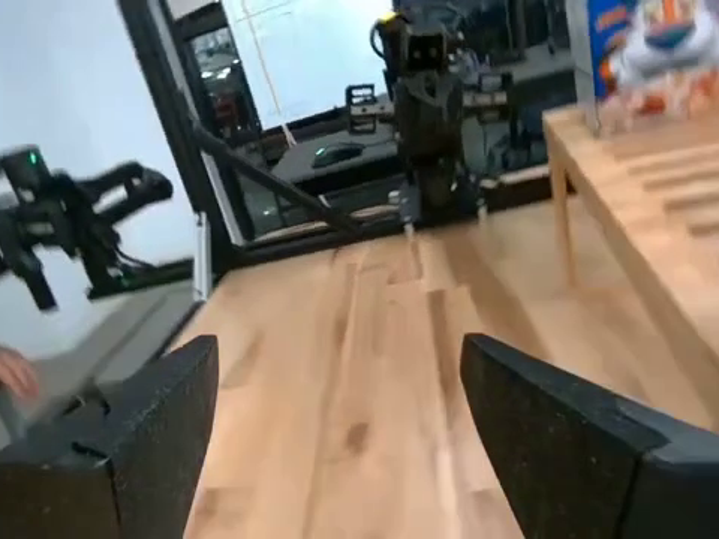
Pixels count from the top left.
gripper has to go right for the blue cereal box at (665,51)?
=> yes
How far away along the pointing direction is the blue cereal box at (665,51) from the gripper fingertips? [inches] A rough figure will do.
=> About 7 in along the axis.
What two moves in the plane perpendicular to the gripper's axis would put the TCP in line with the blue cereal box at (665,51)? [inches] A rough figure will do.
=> Move the gripper 7 in right and 3 in up.
